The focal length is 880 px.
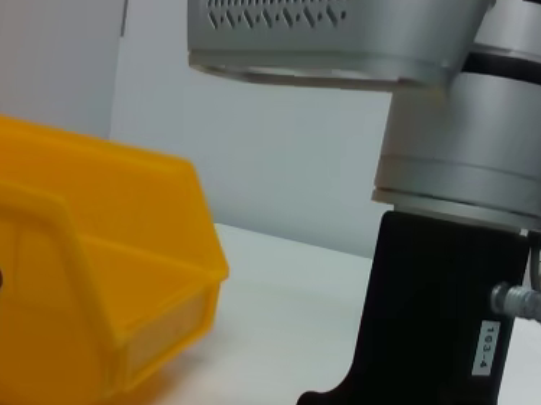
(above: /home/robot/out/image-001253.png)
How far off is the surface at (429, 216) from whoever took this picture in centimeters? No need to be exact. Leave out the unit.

24

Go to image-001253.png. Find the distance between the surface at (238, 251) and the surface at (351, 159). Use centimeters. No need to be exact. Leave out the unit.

15

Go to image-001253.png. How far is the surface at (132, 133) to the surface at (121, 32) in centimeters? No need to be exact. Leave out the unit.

10

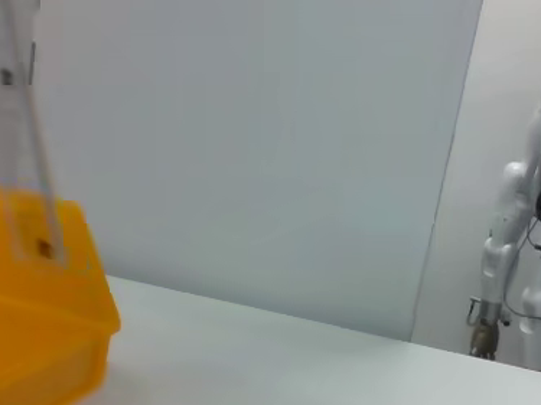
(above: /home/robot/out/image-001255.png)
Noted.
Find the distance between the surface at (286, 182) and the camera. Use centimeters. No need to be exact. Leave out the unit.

80

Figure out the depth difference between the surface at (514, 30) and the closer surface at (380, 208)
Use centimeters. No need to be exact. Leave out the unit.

157

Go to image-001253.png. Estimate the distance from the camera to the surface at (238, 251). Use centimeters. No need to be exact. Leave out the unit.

79

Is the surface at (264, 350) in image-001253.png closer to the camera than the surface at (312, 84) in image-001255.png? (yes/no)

Yes.

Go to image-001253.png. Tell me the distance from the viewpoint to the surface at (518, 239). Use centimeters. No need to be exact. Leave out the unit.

24

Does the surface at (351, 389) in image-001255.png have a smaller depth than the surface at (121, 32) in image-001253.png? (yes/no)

Yes.

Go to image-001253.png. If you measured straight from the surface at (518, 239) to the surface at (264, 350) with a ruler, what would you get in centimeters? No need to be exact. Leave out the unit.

35

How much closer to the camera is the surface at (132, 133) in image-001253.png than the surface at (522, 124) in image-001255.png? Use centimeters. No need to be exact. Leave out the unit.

146

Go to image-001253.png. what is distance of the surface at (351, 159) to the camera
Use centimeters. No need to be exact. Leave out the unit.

84

